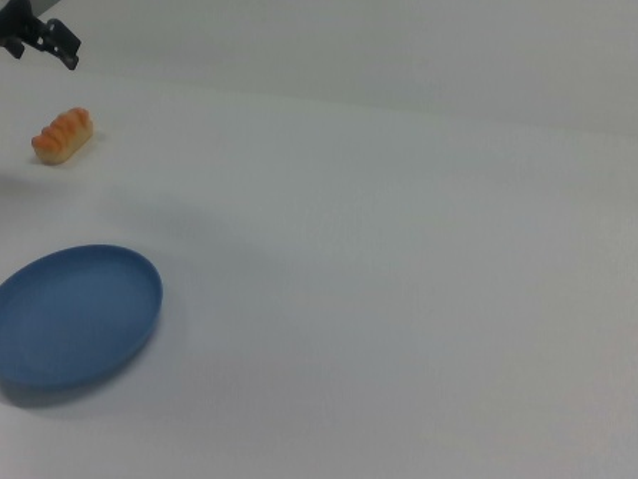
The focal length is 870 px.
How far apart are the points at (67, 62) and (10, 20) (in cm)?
12.4
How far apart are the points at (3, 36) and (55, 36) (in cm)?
6.5
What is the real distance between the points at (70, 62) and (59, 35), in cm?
7.1
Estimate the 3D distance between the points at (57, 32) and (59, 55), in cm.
4.8
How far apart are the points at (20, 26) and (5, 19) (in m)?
0.028
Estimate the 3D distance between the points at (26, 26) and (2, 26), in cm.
3.5
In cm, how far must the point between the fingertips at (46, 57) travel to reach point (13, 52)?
4.7
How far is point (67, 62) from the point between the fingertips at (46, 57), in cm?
5.4
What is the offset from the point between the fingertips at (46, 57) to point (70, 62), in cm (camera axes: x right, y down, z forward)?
4.2, 0.9, -3.7
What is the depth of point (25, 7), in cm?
111.5
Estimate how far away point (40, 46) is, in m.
1.161
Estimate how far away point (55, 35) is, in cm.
113.1
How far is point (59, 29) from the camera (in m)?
1.136
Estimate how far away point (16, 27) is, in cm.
111.3
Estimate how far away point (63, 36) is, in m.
1.145
